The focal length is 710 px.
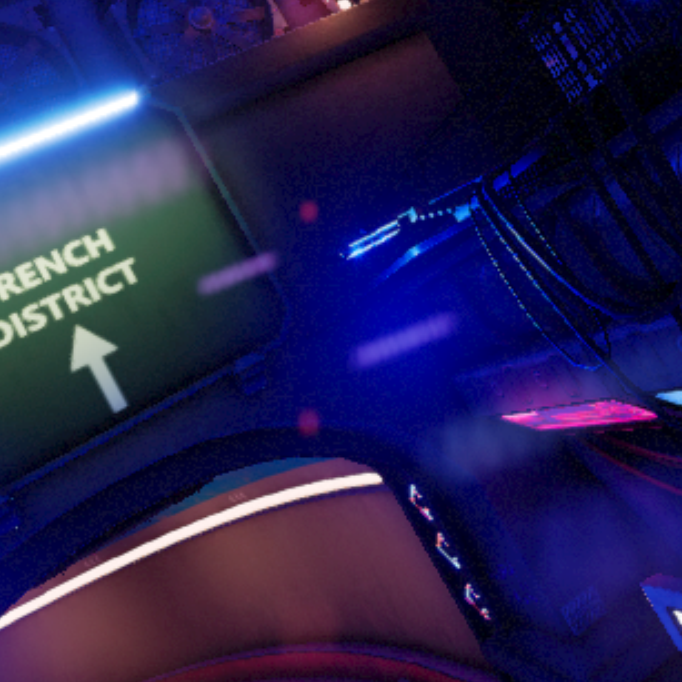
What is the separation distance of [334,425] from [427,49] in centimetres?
907

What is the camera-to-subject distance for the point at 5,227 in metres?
12.8

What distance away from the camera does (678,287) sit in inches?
207

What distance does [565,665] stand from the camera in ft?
49.7

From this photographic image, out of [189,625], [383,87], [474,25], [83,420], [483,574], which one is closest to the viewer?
[83,420]

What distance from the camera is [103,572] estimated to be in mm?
42257

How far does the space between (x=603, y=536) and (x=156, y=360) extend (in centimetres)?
1008

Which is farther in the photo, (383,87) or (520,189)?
(383,87)

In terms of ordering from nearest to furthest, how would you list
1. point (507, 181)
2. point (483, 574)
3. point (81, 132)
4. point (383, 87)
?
1. point (507, 181)
2. point (81, 132)
3. point (383, 87)
4. point (483, 574)

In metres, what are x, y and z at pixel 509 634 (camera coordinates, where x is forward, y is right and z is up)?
(17.41, 3.94, -6.86)

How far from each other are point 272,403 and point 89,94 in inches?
345

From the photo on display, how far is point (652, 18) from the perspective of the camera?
23.1ft

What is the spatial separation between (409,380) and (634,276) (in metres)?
6.29

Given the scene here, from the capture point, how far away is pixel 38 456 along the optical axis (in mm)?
12344

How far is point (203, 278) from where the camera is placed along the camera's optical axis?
1364cm

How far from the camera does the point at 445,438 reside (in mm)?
15100

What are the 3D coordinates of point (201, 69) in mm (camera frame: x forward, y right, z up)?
(14633, -2981, 5768)

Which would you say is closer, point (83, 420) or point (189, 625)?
point (83, 420)

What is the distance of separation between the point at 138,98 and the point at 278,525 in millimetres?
22085

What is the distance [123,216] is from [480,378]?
7.61 meters

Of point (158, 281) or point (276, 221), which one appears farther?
point (276, 221)

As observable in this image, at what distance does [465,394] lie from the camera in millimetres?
14987

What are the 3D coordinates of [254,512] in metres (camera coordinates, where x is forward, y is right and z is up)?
(33.16, -4.06, -7.80)
